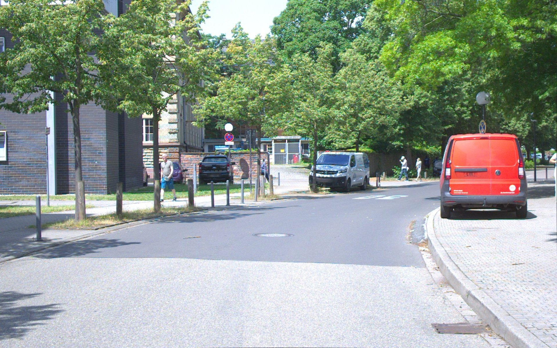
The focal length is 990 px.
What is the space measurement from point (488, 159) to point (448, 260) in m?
7.54

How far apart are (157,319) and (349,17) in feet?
228

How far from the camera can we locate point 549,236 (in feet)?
52.5

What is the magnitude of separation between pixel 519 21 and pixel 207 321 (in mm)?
24400

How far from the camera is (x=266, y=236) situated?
59.1ft

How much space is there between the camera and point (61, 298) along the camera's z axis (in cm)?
1084

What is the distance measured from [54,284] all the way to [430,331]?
17.0ft

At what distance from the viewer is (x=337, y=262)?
13972 mm

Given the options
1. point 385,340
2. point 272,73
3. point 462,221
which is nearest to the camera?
point 385,340

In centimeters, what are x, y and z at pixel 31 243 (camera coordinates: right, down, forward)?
(-435, 129, 1762)

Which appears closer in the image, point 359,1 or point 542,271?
point 542,271

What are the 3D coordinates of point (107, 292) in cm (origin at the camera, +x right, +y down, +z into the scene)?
(-188, 135, 1108)

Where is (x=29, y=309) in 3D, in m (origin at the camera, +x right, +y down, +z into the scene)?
(-2.51, 1.41, 10.10)

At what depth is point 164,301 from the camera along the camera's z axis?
1041 centimetres

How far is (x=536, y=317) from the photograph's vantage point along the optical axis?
865 centimetres

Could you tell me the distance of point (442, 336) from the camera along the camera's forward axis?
8460 mm

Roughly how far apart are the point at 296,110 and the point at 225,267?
25.1m

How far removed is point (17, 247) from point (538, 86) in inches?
844

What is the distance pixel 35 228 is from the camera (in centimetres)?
2067

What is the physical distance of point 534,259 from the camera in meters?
12.9

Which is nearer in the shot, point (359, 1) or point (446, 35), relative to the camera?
point (446, 35)

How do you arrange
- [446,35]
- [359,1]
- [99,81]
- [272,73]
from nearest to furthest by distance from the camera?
[99,81] < [446,35] < [272,73] < [359,1]

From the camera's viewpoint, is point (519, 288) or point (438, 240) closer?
point (519, 288)
